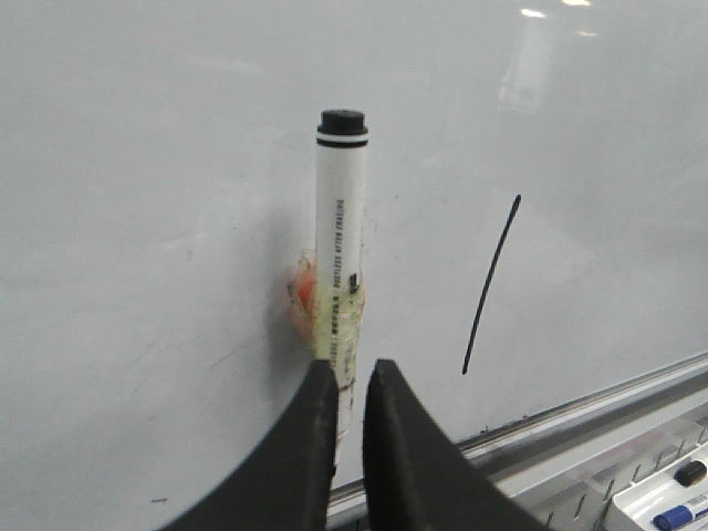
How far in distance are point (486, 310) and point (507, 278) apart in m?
0.02

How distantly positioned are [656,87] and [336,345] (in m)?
0.20

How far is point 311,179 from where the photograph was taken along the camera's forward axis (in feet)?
0.57

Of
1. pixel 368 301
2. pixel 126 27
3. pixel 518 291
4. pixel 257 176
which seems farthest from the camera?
pixel 518 291

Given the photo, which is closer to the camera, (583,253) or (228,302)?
(228,302)

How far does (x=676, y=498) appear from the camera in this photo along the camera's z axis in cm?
48.5

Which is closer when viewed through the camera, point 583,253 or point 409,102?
point 409,102

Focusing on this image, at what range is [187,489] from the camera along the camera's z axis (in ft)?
0.60

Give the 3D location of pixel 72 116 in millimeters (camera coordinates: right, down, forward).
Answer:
(-67, -30, 131)

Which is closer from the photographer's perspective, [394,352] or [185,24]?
[185,24]

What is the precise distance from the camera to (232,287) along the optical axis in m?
0.17

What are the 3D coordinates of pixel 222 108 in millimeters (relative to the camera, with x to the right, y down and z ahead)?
(-36, -37, 150)

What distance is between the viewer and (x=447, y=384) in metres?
0.25

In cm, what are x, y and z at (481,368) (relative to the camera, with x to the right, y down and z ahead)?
(6.0, 6.0, 26.0)

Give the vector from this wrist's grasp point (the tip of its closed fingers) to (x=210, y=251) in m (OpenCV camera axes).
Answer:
(-0.042, -0.031, 0.044)

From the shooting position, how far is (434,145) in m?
0.20

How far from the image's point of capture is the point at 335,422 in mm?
88

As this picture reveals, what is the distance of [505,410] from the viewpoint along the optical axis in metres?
0.28

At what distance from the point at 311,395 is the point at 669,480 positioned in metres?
0.55

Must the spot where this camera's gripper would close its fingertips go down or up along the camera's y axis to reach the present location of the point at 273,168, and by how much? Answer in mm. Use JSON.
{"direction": "up", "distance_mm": 56}

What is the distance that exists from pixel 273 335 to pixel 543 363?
0.550 feet

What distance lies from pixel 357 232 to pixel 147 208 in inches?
2.49

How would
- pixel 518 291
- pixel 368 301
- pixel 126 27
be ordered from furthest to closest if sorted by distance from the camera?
pixel 518 291 → pixel 368 301 → pixel 126 27

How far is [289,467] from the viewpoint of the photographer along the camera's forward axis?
7.4 cm

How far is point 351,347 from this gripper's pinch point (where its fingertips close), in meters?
0.07

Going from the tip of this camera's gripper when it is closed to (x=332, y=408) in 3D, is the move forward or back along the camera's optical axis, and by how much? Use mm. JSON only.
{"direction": "back", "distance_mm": 26}

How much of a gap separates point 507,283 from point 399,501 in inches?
7.53
